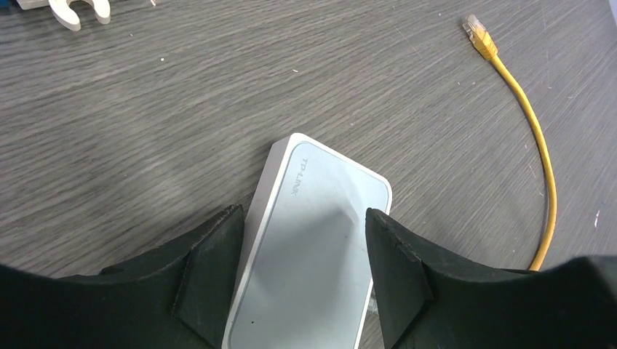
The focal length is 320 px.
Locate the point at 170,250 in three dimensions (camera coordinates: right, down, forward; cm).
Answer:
(-3.9, 2.1, 8.9)

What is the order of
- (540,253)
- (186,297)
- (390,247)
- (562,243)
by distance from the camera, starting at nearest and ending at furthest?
(186,297), (390,247), (540,253), (562,243)

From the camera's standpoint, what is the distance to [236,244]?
0.131 meters

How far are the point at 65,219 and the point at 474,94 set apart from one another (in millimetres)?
289

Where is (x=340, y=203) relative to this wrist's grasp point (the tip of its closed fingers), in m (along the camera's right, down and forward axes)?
(0.018, -0.005, 0.003)

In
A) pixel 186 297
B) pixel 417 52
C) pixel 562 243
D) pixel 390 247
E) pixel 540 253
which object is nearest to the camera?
pixel 186 297

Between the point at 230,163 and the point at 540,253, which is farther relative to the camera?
the point at 540,253

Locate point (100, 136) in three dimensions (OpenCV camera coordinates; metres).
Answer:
(-0.085, -0.016, 0.127)

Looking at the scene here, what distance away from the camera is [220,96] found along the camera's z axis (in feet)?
0.506

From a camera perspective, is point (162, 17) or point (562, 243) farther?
point (562, 243)

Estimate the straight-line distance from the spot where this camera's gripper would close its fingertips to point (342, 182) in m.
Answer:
0.025

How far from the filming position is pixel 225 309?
11.4cm

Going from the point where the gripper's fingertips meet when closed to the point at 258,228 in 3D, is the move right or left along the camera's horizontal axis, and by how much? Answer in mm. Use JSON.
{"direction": "left", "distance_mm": 18}

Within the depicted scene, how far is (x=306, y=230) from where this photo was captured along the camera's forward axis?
0.142 meters

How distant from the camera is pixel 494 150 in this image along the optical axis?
10.71 inches

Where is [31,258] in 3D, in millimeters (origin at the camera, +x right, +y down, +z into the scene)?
(-101, 30, 113)

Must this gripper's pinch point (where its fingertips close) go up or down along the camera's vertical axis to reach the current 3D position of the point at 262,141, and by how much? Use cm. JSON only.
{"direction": "up", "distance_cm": 3.6}

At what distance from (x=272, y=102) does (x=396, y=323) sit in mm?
121

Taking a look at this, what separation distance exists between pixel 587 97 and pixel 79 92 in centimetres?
52.2

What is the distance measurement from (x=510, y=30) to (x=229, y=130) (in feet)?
1.021

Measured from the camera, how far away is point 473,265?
2.99 inches

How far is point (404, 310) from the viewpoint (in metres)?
0.086

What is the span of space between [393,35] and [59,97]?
0.656 ft

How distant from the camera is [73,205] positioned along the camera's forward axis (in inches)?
4.75

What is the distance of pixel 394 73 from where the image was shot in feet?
0.715

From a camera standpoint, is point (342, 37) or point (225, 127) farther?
point (342, 37)

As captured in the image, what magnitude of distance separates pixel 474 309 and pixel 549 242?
32.5 cm
